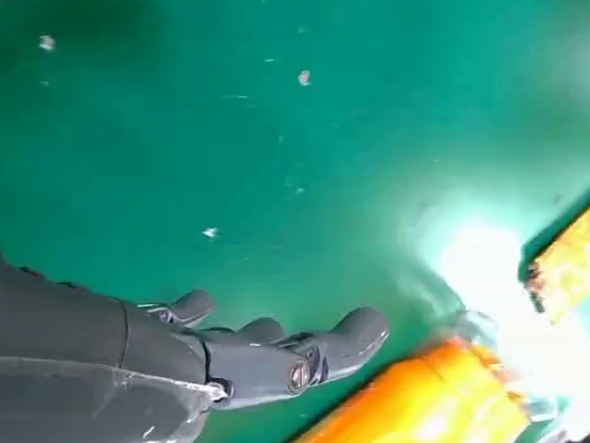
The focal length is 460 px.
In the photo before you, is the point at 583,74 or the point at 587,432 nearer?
the point at 583,74

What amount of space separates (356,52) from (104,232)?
0.422 ft

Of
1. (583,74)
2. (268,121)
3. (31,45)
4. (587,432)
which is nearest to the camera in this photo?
(31,45)

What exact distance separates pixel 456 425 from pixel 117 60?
0.315 meters

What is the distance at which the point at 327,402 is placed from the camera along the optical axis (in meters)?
0.349

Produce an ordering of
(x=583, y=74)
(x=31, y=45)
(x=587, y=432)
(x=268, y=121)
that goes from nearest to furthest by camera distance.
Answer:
(x=31, y=45) < (x=268, y=121) < (x=583, y=74) < (x=587, y=432)

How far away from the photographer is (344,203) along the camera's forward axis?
0.241m

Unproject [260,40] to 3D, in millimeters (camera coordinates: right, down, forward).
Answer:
(-13, -68, 172)

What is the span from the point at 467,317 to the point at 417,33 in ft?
0.812

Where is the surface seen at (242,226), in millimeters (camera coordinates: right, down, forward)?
(-25, 2, 217)

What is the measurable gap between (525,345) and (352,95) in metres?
0.388

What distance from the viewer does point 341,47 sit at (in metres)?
0.190

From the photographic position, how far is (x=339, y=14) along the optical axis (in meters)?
0.181

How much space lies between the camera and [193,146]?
0.182m

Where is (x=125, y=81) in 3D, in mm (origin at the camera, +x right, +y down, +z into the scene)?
(-59, -49, 156)

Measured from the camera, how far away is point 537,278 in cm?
37.6

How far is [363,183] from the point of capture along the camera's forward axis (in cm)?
24.0

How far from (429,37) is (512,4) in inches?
1.94

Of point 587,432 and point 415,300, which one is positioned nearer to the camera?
point 415,300

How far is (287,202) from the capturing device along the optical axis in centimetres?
22.2

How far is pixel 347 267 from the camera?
0.891ft

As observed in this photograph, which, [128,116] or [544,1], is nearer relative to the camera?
[128,116]
